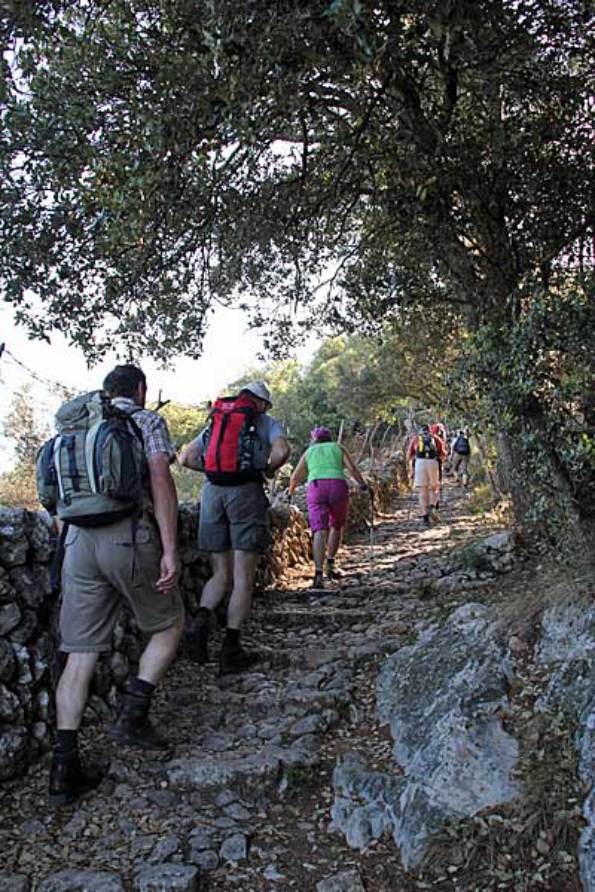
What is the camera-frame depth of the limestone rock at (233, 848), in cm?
307.0
